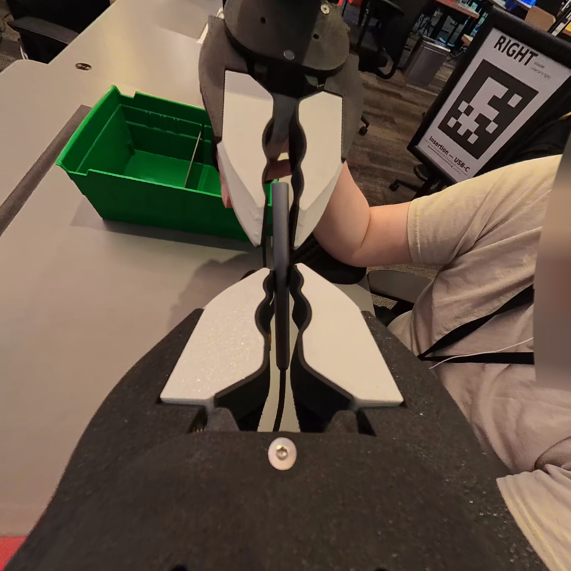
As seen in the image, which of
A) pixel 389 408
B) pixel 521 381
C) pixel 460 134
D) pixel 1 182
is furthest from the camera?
pixel 460 134

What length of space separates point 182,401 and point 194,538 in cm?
2.9

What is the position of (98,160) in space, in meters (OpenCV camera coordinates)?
(-0.288, -0.193, 0.370)

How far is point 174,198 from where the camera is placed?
0.34m

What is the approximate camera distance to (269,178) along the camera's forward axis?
0.642ft

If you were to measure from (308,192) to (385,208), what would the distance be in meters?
0.30

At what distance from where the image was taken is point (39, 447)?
0.24 metres

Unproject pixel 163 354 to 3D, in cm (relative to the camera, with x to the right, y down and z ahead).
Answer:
(-3.8, 2.2, 7.5)

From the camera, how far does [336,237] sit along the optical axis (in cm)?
38.1

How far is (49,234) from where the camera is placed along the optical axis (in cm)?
35.3

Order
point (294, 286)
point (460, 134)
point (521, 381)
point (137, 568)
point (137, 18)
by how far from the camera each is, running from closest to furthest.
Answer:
point (137, 568) < point (294, 286) < point (521, 381) < point (460, 134) < point (137, 18)

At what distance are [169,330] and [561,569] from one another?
0.43m

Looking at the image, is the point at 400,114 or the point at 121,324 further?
the point at 400,114

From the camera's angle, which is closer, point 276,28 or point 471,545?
point 471,545

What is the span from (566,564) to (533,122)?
2.386 feet

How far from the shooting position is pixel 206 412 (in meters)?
0.06

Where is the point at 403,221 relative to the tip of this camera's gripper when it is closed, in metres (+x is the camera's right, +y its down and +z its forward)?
(0.180, -0.090, 0.221)

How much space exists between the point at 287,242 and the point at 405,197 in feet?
7.05

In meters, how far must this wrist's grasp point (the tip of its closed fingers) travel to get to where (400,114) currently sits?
3.42

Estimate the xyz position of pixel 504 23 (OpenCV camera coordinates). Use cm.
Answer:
(45.9, -55.0, 50.2)

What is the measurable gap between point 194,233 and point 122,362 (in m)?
0.23

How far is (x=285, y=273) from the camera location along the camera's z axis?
12.8cm

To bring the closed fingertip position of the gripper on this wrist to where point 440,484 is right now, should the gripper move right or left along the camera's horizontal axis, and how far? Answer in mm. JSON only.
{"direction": "right", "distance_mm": 31}

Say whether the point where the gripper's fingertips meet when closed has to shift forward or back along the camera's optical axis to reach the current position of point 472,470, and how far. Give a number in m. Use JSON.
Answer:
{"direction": "back", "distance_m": 0.093}

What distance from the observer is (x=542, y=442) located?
0.25 metres

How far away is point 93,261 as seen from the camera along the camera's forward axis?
35.0 centimetres

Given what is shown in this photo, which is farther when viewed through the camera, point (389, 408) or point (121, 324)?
point (121, 324)
